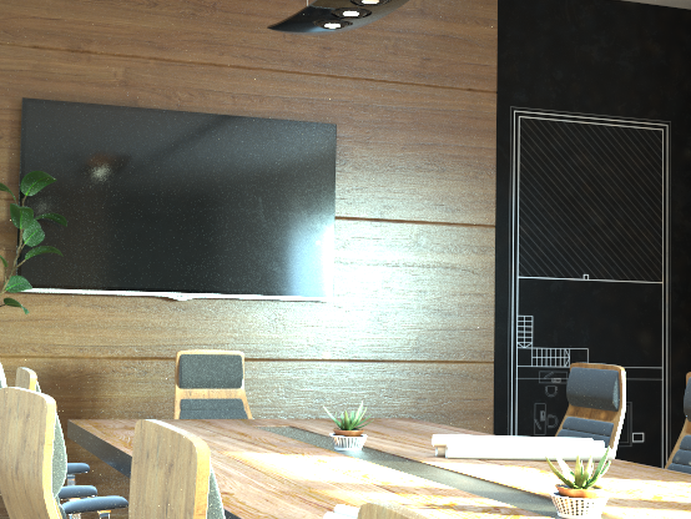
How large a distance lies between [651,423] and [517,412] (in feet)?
3.71

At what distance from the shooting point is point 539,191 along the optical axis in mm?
8025

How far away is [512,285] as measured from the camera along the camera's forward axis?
311 inches

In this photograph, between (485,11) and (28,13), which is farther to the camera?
(485,11)

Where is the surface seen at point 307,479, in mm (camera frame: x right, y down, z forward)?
(-119, 681, 3423)

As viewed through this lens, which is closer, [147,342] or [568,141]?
[147,342]

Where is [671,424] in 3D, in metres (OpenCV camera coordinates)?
(2.38, 1.21, 8.37)

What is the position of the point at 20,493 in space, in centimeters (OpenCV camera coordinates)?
(-69, 50, 231)

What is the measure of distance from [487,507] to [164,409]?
13.2ft

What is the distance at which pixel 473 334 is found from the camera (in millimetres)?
7645

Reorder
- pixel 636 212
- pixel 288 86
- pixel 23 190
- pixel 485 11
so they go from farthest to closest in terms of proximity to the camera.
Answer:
1. pixel 636 212
2. pixel 485 11
3. pixel 288 86
4. pixel 23 190

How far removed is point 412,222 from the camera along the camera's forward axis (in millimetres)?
7506

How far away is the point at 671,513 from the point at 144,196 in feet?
14.3

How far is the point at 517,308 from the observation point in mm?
7903

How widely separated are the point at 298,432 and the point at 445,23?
374 cm

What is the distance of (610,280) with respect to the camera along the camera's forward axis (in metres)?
8.22

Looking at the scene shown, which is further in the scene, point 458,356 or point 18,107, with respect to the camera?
point 458,356

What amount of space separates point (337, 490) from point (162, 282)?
3.71 m

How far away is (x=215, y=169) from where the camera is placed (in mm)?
6893

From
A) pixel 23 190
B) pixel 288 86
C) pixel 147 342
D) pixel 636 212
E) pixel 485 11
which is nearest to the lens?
pixel 23 190

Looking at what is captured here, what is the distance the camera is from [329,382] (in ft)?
23.7

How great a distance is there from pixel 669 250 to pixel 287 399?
3.22m

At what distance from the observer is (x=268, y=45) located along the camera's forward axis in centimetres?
715
